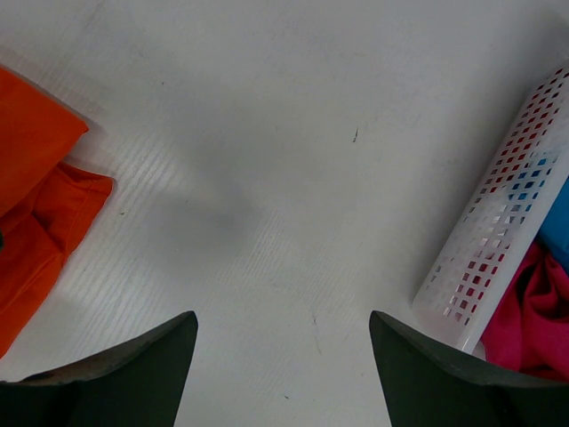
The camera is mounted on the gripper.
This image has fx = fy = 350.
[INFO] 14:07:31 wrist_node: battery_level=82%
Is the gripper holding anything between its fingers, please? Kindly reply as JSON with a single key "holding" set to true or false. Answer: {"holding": false}
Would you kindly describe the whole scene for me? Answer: The photo looks down on a pale, slightly marked surface, with two dark gripper fingers reaching in from the bottom edge. Some orange fabric lies at the left, and a white basket with square holes stands at the right with pink and blue items in it. The middle of the surface is mostly empty.
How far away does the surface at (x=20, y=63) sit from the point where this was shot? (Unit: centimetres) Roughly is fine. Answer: 22 centimetres
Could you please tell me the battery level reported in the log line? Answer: The log line reports a battery level of 82%.
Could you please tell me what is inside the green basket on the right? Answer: The basket on the right is actually white, and it holds what looks like bright pink and blue fabric.
